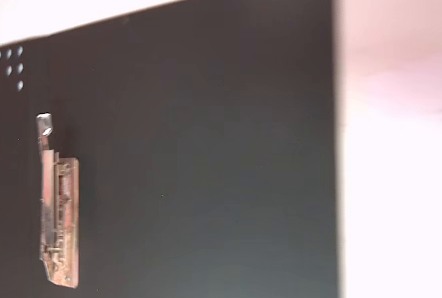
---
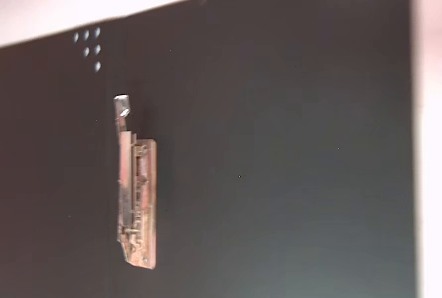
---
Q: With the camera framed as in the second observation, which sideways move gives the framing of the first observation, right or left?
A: right
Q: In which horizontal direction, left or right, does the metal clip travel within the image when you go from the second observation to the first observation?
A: left
